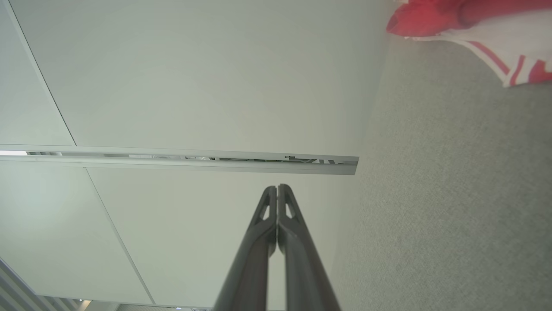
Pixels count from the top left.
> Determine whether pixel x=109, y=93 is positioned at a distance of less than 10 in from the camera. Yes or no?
No.
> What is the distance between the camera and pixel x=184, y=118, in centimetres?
66.9 cm.
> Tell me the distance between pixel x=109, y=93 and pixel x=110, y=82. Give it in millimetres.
35 mm.
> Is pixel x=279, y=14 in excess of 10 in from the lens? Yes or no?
Yes.
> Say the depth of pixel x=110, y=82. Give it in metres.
0.613 m.
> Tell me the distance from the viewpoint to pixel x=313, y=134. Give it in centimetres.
68.8 cm.
